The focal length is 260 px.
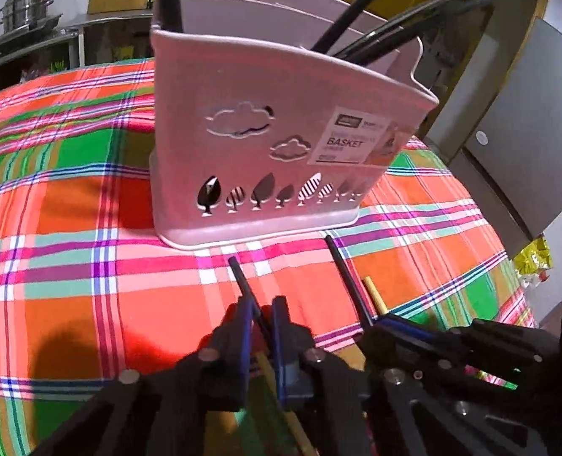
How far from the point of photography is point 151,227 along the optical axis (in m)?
0.135

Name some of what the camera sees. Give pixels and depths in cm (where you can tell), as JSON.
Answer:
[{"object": "black chopstick", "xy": [240, 280], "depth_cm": 13.3}, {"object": "steel pot", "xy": [25, 11]}, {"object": "pink chopstick basket", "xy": [263, 150], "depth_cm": 10.5}]

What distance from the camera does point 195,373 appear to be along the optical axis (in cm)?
6.8

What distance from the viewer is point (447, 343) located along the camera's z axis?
0.106m

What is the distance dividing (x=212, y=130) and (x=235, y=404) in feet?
0.304

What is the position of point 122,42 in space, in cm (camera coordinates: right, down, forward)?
(-74.7, -93.5, 85.0)

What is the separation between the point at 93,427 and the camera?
0.126 feet

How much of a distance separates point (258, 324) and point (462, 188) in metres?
0.335

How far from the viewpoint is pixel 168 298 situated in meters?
0.114

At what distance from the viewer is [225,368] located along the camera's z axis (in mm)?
74

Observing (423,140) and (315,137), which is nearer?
(315,137)

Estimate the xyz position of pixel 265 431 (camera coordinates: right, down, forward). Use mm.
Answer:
(-5, 90, 89)

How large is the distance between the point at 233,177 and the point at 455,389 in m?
0.138

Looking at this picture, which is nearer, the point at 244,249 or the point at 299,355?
the point at 299,355

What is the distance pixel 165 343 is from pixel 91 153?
0.145 meters

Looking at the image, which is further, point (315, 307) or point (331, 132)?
point (315, 307)

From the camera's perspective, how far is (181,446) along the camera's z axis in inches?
1.60

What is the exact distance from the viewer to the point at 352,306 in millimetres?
143
